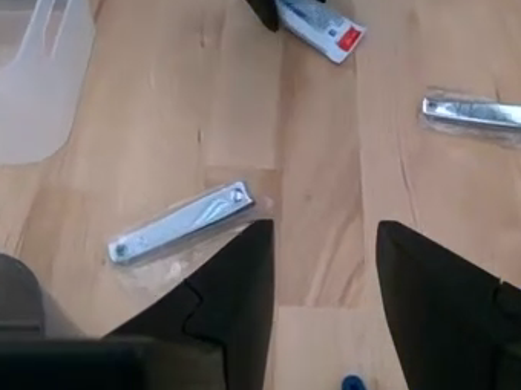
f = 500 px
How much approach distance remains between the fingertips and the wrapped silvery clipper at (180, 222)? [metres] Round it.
approximately 0.14 meters
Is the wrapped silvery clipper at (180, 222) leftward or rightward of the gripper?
left
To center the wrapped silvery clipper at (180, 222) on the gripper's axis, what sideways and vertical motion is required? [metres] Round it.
left: 0.07 meters and down: 0.07 meters
